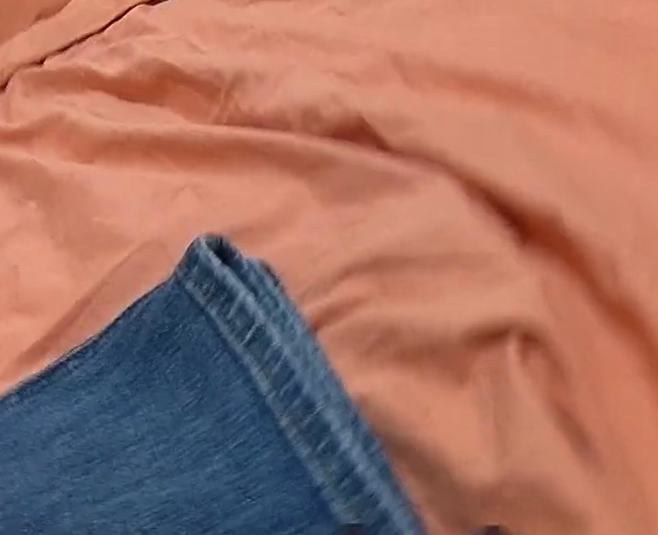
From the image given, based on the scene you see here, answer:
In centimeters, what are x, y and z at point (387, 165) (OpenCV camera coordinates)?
(2.3, -4.3, 26.3)

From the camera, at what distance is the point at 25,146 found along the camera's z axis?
19.29 inches

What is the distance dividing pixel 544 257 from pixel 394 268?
0.05 metres

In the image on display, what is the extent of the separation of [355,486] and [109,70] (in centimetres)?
44.0

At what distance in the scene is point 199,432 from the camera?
0.21 meters

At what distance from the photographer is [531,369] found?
16.7 centimetres

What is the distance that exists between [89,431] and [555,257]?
0.18 metres

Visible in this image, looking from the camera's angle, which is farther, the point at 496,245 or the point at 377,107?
the point at 377,107

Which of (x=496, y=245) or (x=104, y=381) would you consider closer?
(x=496, y=245)

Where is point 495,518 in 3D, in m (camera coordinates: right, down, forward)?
(0.042, 0.064, 0.150)

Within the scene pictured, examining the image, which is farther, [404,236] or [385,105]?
[385,105]

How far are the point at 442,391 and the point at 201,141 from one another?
0.22 metres

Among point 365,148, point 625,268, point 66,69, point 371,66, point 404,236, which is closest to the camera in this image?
point 625,268

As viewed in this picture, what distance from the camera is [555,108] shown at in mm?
263

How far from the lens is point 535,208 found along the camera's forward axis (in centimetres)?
21.4

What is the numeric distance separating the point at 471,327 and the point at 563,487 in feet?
0.18

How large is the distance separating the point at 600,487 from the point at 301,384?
0.328ft

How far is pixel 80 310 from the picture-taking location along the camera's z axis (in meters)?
0.29

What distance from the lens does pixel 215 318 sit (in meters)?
0.23

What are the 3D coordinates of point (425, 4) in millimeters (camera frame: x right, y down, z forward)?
(56, -173, 386)

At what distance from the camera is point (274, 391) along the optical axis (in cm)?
20.8

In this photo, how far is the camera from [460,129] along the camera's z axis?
26.1cm

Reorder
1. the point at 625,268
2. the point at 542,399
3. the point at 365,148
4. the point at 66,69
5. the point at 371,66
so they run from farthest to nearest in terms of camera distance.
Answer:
1. the point at 66,69
2. the point at 371,66
3. the point at 365,148
4. the point at 625,268
5. the point at 542,399
